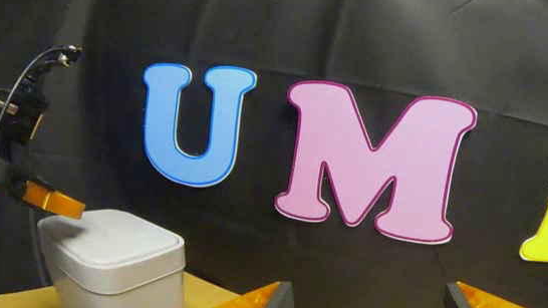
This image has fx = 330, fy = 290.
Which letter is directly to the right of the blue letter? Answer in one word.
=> M
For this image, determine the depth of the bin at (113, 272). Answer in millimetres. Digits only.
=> 359
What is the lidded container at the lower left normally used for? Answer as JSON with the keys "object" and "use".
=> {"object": "lidded container", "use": "holding or storing things"}
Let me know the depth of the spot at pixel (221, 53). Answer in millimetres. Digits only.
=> 676
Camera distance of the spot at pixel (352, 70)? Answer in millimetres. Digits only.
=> 552
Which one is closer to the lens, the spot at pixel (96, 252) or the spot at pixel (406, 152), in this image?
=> spot at pixel (96, 252)
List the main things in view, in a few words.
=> Colourful letters, black backdrop, pale lidded container, robot arm, orange gripper tips, table
